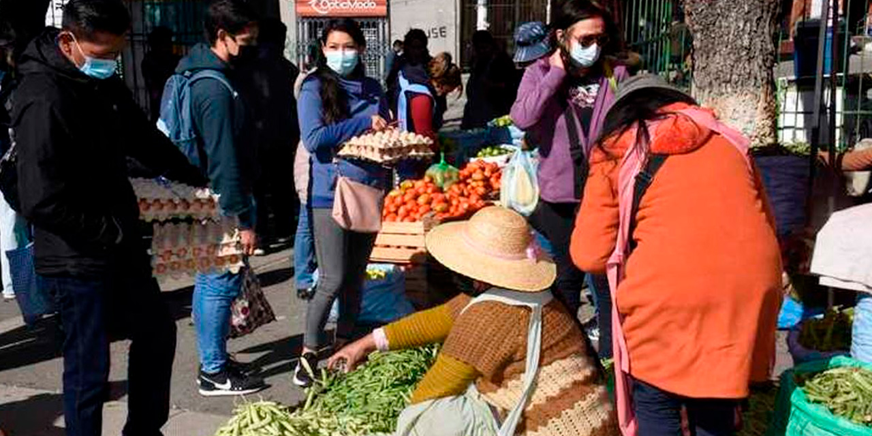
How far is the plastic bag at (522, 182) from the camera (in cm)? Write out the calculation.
Opposite edges: (522, 149), (517, 212)
Real size ≈ 31.9 cm
Size in pixels = √((522 - 517)² + (212 - 149)²) = 63 px
Focal length ≈ 1020 px
Distance = focal length × real size / size in pixels = 1020 × 31.9 / 63 = 516.5 cm
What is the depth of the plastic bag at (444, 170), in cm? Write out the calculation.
Opposite edges: (433, 163), (455, 181)
Real size ≈ 21.0 cm
Size in pixels = √((455 - 433)² + (181 - 163)²) = 28 px
Distance = focal length × real size / size in pixels = 1020 × 21.0 / 28 = 765.0 cm
